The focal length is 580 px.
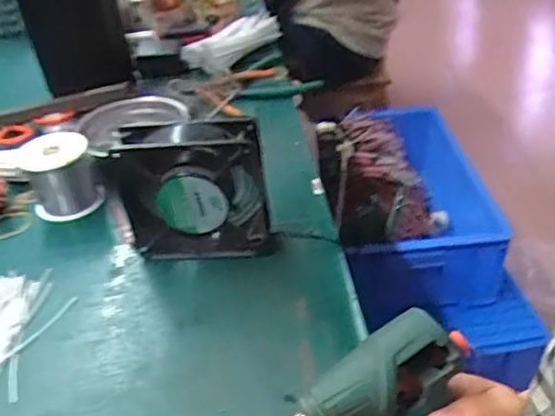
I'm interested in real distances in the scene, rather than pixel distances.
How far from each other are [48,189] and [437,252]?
687 millimetres

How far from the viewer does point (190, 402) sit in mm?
420

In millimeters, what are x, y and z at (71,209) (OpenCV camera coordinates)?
(-214, 1, 612)

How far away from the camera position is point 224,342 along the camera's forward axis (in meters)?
0.463

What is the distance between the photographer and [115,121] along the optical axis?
72.6cm

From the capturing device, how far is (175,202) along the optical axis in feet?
1.617

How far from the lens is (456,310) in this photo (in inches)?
44.54

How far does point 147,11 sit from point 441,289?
28.95 inches

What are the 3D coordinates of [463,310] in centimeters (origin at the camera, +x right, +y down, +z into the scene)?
(36.6, 20.1, 113.9)

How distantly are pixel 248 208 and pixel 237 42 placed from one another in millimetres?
405

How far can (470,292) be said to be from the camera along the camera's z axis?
1.116 m

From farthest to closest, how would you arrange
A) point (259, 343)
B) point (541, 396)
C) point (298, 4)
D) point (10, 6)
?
point (298, 4) → point (10, 6) → point (259, 343) → point (541, 396)

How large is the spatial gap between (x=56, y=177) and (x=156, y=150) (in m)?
0.159

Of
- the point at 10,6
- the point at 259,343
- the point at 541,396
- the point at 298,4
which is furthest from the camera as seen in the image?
the point at 298,4

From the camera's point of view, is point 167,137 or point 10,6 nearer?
point 167,137

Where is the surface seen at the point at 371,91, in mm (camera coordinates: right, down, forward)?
(234, -291, 1452)

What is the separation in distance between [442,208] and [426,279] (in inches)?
11.78

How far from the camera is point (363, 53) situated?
135.9 centimetres

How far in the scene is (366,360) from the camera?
30.9cm

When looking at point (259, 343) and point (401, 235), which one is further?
point (401, 235)

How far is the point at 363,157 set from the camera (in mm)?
1291

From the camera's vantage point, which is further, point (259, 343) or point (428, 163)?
point (428, 163)

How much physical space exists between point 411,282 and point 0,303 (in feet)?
2.412
